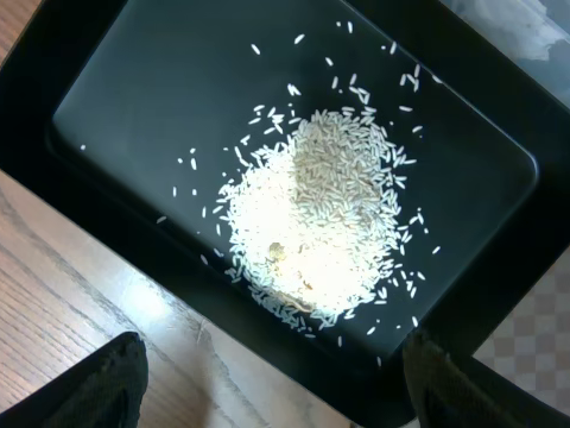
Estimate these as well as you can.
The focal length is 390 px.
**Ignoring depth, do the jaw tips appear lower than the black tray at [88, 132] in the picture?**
Yes.

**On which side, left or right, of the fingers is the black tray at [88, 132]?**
Left for the black tray.

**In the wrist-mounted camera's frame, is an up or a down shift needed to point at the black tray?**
Should be up.

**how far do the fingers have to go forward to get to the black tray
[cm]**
Roughly 15 centimeters.

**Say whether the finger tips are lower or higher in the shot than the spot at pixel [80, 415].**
The finger tips are higher in the shot.

